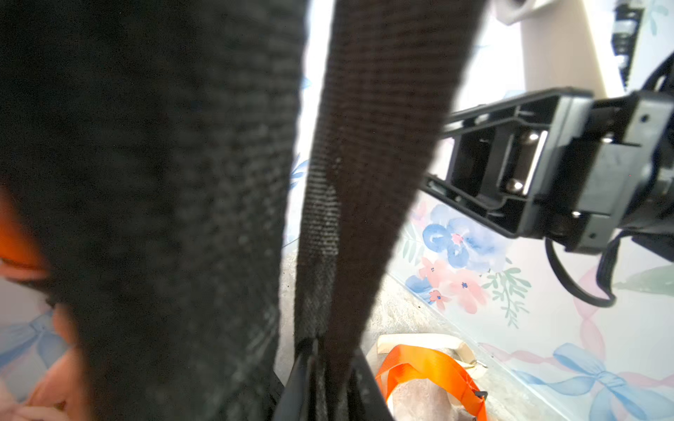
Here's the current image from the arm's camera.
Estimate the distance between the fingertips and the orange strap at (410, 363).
30.3 centimetres
